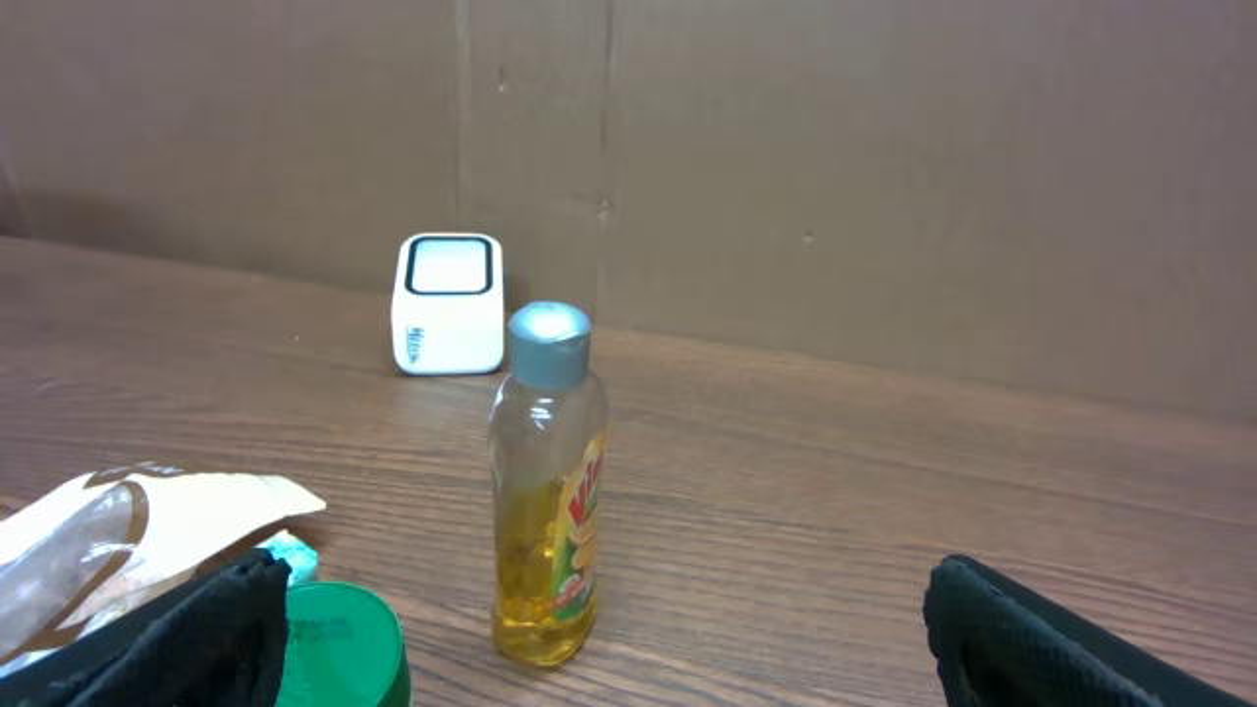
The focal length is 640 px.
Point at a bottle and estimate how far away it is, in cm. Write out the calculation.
Pixel: (546, 421)
Edges: (493, 484), (600, 484)
Size in pixels = 600 - 493 = 107 px
True size ≈ 4.3 cm
Depth = focal length × true size / size in pixels = 640 × 4.3 / 107 = 25.7 cm
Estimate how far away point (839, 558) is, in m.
0.368
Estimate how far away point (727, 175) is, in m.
0.575
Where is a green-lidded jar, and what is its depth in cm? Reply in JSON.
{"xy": [346, 668], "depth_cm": 19.1}
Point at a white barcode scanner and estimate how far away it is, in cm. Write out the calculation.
Pixel: (446, 287)
Edges: (393, 304), (503, 304)
Size in pixels = 503 - 393 = 110 px
True size ≈ 8.7 cm
Depth = focal length × true size / size in pixels = 640 × 8.7 / 110 = 50.6 cm
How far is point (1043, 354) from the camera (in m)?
0.574
